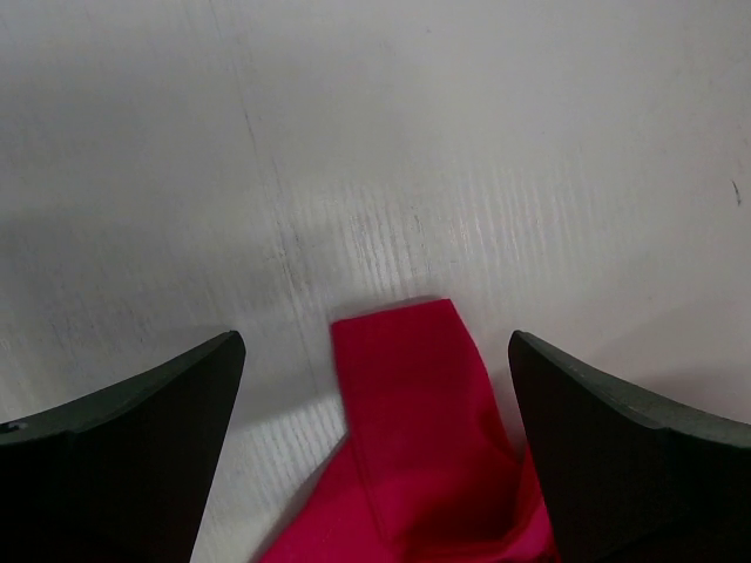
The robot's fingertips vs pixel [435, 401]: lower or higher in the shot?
higher
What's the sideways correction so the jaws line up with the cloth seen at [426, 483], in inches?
right by 0.8 inches
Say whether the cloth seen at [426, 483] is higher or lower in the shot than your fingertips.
lower
